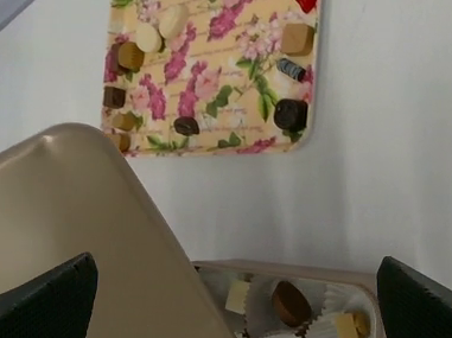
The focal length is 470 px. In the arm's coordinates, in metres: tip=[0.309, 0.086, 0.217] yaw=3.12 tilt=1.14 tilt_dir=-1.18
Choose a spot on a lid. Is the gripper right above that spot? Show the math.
Lid: pixel (61, 196)
Where the gripper would land: (447, 267)
Gap right in the image ≈ -0.095 m
Gap up in the image ≈ 0.031 m
Image right, in the arm's axes = (cos(yaw), sin(yaw)) = (cos(3.12), sin(3.12)) = (-1.000, 0.022)
Image up, in the arm's axes = (-sin(yaw), cos(yaw)) = (-0.022, -1.000)
Move = gap right × image right + gap up × image up = -0.095 × (-1.000, 0.022) + 0.031 × (-0.022, -1.000) = (0.094, -0.033) m
Target = tip + move = (0.309, 0.086) + (0.094, -0.033) = (0.403, 0.053) m
Length of the move = √(0.094² + (-0.033)²) = 0.100 m
Lined up (within 0.02 m)? 0.100 ≥ 0.02, so no
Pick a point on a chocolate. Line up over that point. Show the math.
Chocolate: pixel (291, 113)
Where the gripper would land: (447, 267)
Gap right in the image ≈ -0.108 m
Gap up in the image ≈ 0.122 m
Image right, in the arm's axes = (cos(yaw), sin(yaw)) = (cos(3.12), sin(3.12)) = (-1.000, 0.022)
Image up, in the arm's axes = (-sin(yaw), cos(yaw)) = (-0.022, -1.000)
Move = gap right × image right + gap up × image up = -0.108 × (-1.000, 0.022) + 0.122 × (-0.022, -1.000) = (0.105, -0.124) m
Target = tip + move = (0.309, 0.086) + (0.105, -0.124) = (0.414, -0.038) m
Length of the move = √(0.105² + (-0.124)²) = 0.162 m
Lined up before moving (within 0.02 m)? 0.162 ≥ 0.02, so no
